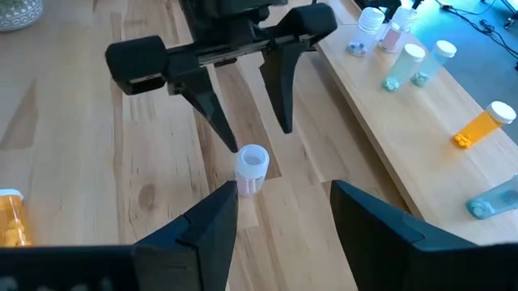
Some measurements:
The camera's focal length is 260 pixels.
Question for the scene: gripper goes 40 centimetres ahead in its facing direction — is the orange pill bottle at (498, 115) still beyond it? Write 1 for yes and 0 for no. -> 0
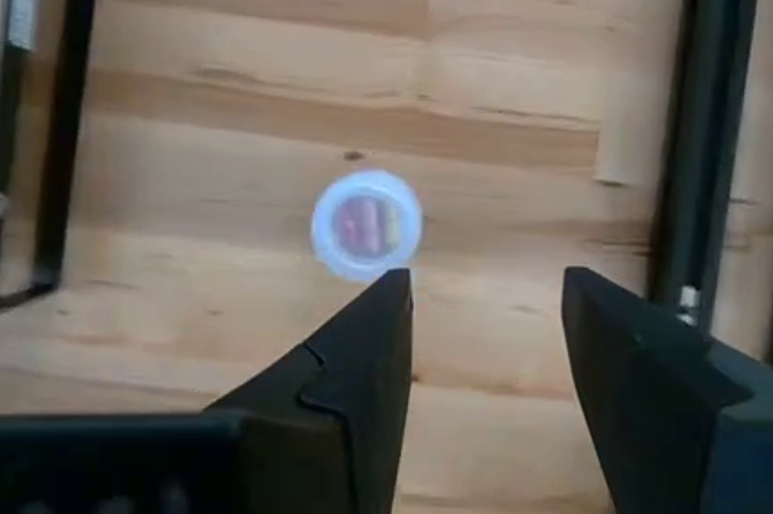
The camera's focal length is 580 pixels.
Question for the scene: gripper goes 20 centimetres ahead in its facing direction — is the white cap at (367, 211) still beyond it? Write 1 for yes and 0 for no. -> 0
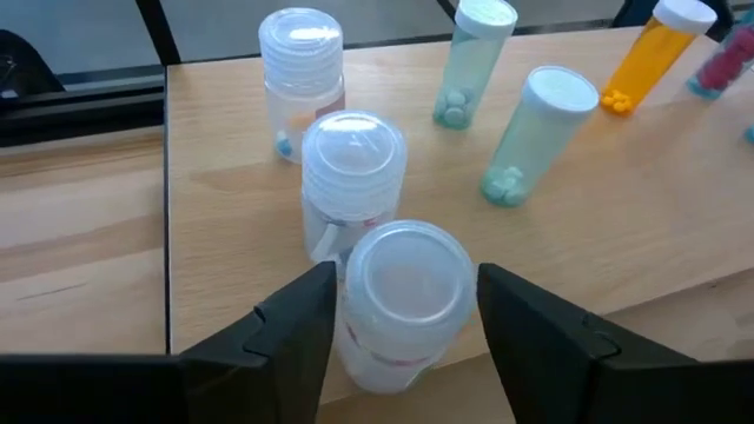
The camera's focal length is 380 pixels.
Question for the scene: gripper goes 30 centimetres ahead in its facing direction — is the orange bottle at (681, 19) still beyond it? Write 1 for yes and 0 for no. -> 0
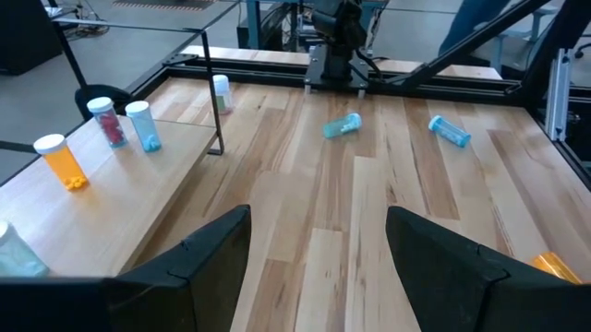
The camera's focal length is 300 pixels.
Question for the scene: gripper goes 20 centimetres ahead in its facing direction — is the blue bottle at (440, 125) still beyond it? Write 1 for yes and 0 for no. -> 1
